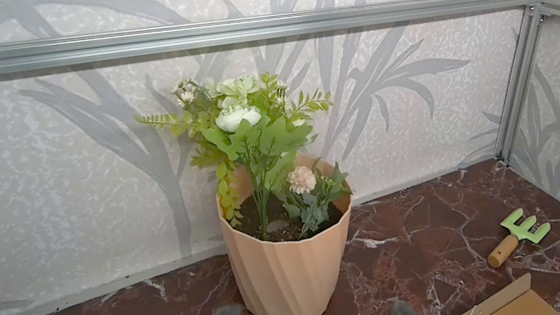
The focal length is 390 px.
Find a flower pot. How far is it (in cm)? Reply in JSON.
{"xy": [287, 273], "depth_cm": 51.0}
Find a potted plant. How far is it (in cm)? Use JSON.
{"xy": [283, 194], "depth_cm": 58.5}
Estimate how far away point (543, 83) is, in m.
0.918
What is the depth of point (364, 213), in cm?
81.0
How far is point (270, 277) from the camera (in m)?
0.517
